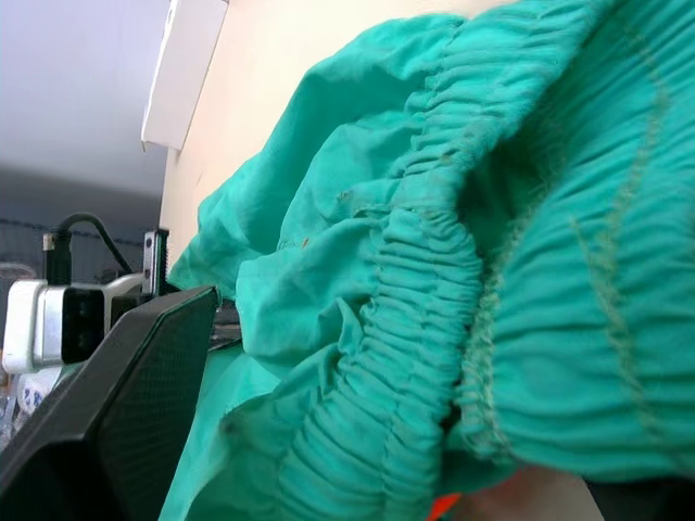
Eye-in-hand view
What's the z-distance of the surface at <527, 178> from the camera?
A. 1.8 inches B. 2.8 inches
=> B. 2.8 inches
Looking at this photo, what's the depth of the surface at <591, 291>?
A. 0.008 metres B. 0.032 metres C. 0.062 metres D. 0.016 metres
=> C. 0.062 metres
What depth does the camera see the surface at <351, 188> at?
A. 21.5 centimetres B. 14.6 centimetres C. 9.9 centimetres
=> C. 9.9 centimetres
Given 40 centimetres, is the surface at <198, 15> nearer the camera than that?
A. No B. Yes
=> A. No
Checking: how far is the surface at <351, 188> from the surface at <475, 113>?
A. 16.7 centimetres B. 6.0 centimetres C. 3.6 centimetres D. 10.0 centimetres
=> C. 3.6 centimetres
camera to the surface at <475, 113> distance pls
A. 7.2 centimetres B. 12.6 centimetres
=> A. 7.2 centimetres
